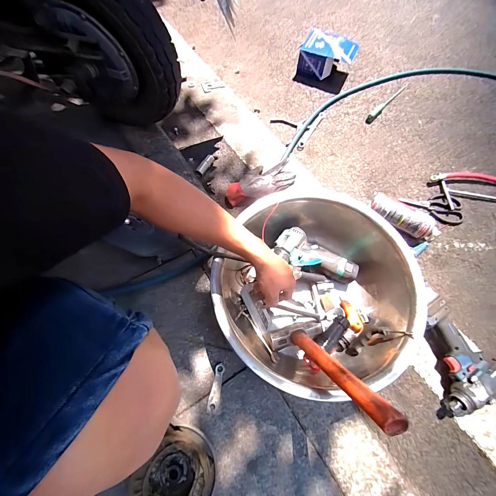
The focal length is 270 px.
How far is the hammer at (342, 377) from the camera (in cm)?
45.3
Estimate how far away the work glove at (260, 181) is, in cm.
78.0
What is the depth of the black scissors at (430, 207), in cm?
79.0
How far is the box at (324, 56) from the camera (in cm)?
101.5
